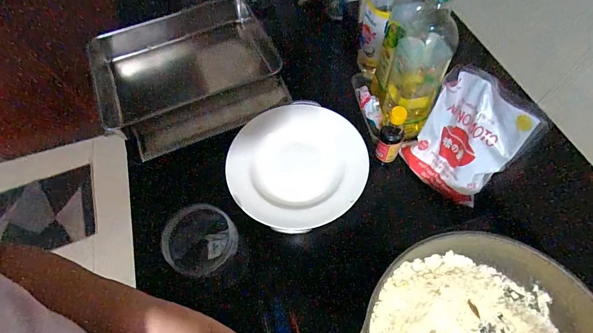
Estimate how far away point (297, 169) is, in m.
0.476
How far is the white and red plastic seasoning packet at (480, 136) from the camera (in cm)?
49.0
